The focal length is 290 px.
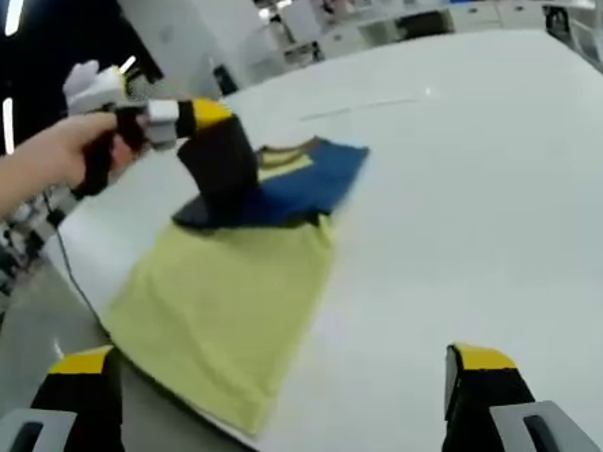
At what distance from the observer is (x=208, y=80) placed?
2779 mm

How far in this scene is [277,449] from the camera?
16.6 cm

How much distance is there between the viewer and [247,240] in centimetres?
37.4

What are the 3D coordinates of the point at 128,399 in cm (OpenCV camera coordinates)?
(-21.4, 22.2, 26.7)

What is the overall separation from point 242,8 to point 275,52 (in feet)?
3.224

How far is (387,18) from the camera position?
6.002 ft

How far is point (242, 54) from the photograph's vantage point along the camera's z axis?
2684 mm

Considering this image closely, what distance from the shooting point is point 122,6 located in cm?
227.3

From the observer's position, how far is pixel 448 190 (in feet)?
0.937

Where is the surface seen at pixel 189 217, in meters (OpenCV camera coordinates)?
(-0.193, -0.014, 0.474)

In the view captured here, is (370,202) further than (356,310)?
Yes

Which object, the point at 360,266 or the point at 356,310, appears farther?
the point at 360,266

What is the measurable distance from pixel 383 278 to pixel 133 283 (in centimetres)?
39.5

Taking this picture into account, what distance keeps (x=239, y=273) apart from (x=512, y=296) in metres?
0.285

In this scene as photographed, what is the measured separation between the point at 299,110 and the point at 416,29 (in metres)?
2.918

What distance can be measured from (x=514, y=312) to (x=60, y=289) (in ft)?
3.117

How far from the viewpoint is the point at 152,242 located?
1.660ft

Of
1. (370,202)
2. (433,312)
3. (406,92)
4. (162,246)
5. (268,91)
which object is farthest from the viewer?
(268,91)

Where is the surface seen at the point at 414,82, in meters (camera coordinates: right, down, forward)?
(0.253, -0.313, 0.542)

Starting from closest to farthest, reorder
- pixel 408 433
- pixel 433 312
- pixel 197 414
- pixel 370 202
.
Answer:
1. pixel 408 433
2. pixel 433 312
3. pixel 197 414
4. pixel 370 202

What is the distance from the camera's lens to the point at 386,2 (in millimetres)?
1727

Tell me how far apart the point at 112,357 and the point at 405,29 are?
3.568 meters

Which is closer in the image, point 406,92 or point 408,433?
point 408,433
